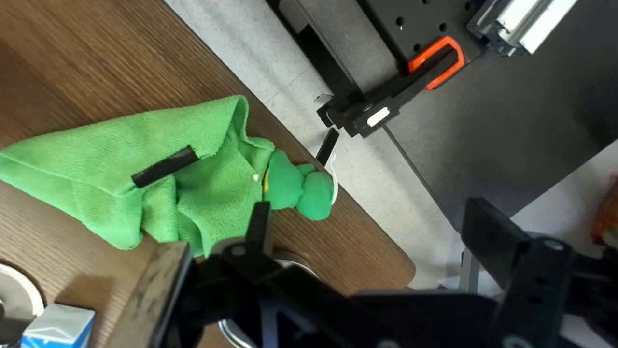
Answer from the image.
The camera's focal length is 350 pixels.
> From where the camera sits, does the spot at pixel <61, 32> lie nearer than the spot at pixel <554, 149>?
yep
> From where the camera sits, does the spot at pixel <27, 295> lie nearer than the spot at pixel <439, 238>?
yep
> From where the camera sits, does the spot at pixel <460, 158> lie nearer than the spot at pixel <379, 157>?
yep
